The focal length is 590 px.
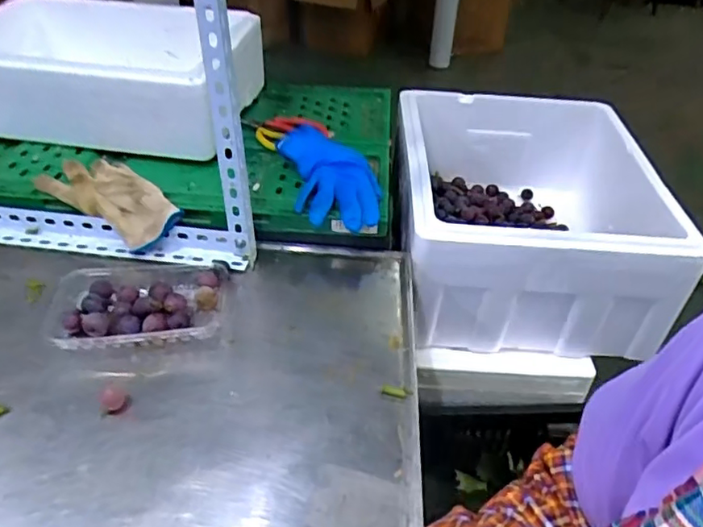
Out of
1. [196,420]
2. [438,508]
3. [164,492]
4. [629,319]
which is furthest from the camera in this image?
[438,508]

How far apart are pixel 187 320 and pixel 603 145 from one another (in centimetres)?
73.5

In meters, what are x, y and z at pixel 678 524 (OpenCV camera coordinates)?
(0.107, 0.085, 0.193)

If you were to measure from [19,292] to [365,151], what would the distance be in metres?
0.461

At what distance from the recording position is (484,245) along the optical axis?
70.7 cm

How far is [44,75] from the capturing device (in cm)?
75.3

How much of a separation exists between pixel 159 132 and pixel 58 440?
0.426 meters

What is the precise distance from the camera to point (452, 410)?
84.0cm

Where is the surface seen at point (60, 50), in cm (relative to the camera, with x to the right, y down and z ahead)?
(-49.7, -36.5, 100.9)

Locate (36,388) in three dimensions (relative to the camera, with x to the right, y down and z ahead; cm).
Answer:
(-31.1, 12.4, 58.2)

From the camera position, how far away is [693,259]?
0.710m

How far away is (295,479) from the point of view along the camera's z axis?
0.516m

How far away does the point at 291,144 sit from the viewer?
2.580ft

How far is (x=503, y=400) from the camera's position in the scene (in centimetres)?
84.0

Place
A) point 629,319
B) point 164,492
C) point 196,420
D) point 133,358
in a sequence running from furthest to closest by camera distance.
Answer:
1. point 629,319
2. point 133,358
3. point 196,420
4. point 164,492

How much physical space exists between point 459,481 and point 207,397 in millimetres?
495

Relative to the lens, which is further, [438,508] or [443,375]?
[438,508]

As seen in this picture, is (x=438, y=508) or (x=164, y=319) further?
(x=438, y=508)

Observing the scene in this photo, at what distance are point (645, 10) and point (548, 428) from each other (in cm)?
175.4

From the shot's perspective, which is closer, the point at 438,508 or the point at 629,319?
the point at 629,319

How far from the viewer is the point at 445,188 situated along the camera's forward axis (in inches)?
40.23

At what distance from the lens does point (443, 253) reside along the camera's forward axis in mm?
726

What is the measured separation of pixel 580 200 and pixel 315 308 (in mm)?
571
